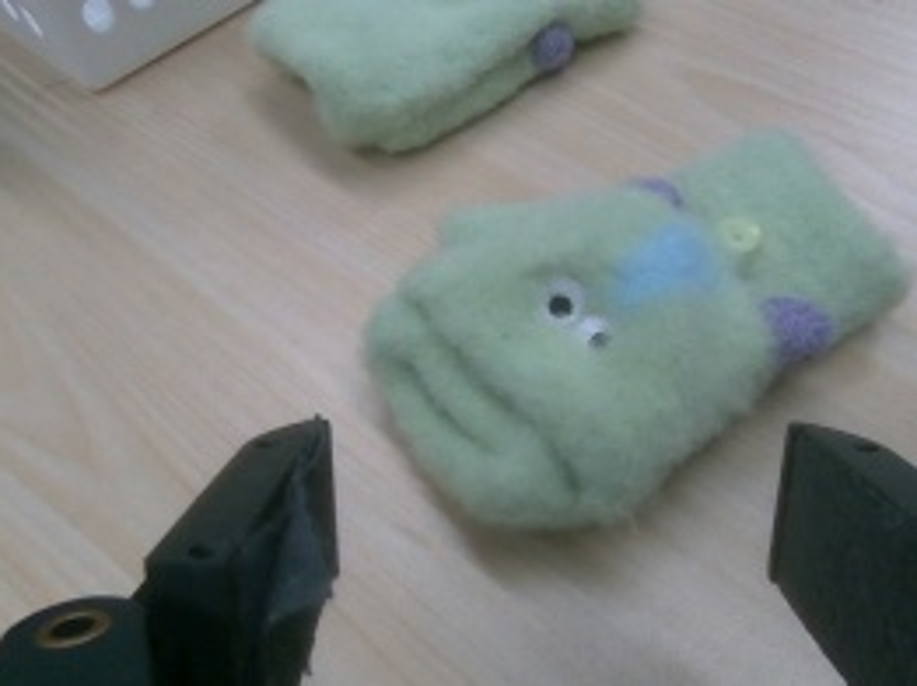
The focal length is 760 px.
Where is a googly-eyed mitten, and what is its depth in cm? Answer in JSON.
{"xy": [631, 344], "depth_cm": 14.6}
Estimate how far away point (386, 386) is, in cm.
16.1
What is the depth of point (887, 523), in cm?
7.7
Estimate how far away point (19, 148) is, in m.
0.23
